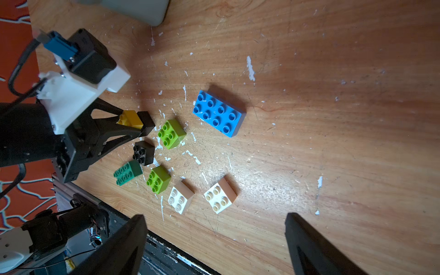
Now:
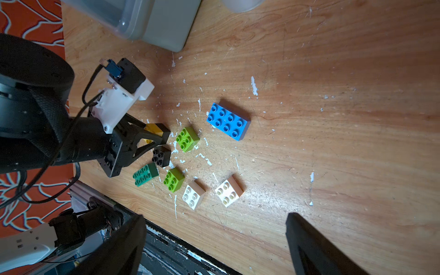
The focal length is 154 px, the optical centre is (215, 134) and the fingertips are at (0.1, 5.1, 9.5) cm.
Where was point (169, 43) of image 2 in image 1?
[146, 15]
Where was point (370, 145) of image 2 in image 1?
[399, 145]
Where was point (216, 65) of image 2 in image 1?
[204, 43]
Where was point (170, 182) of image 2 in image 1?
[154, 183]
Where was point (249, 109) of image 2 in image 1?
[244, 98]
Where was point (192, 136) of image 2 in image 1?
[177, 131]
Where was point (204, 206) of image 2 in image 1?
[193, 210]
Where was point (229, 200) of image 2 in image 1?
[221, 207]
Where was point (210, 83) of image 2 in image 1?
[197, 66]
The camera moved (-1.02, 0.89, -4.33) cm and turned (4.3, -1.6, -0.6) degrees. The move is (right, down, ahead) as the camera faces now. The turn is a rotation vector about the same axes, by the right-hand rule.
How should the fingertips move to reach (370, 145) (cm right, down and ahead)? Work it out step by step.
Match in image 1: (399, 145)
Lens distortion: small
With the camera's turn undone = (399, 145) rotated by (-4.3, 1.6, 0.6) degrees = (411, 159)
Shift in x = 411 - 370 = 41 px
Pixels from centre = 411 - 215 = 196 px
Depth = (focal length × move right - pixels from centre × move ahead) / shift = (154 × (-1.02) - 196 × (-4.33)) / 41 = (-157.08 - (-848.68)) / 41 = 691.6 / 41 = 16.9 cm
Right of the camera = (x - centre x) × depth / focal length = (370 - 215) × 16.9 / 154 = 17.0 cm
Down from the camera = (y - centre y) × depth / focal length = (145 - 134) × 16.9 / 154 = 1.2 cm
From the fingertips = (right, down, depth) - fingertips = (17.0, 1.2, 16.9) - (0.1, 5.1, 9.5) = (16.9, -3.9, 7.4) cm
If I closed now, would that point be between the fingertips? no
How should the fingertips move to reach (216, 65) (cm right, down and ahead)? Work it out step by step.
Match in image 1: (204, 43)
Lens distortion: small
With the camera's turn undone = (204, 43) rotated by (-4.3, 1.6, 0.6) degrees = (210, 58)
Shift in y = 58 - 65 = -7 px, too small to triangulate
Estimated depth ≈ 26.1 cm
Right of the camera ≈ 0.2 cm
Down from the camera ≈ -10.8 cm
From the fingertips = (right, down, depth) - fingertips = (0.2, -10.8, 26.1) - (0.1, 5.1, 9.5) = (0.1, -15.9, 16.6) cm
If I closed now, would that point be between the fingertips? no
